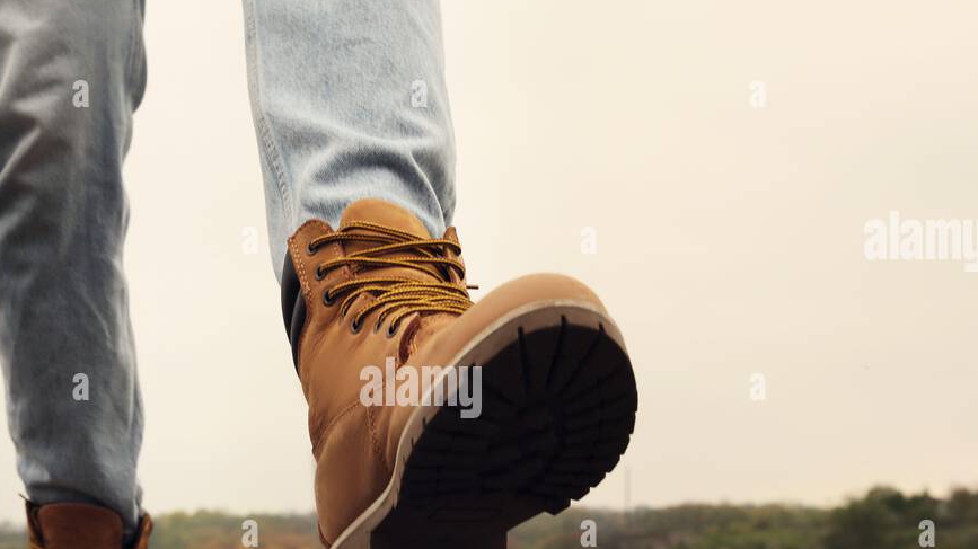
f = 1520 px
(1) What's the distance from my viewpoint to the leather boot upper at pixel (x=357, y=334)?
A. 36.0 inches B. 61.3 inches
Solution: A.
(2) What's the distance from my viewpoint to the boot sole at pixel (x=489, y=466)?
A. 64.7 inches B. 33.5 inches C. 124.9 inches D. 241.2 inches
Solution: B.
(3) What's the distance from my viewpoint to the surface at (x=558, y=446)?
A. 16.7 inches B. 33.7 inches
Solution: B.
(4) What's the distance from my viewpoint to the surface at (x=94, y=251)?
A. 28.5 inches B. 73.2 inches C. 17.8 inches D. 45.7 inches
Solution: D.
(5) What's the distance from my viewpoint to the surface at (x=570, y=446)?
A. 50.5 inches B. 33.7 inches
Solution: B.
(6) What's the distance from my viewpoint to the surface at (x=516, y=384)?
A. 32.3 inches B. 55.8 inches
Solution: A.
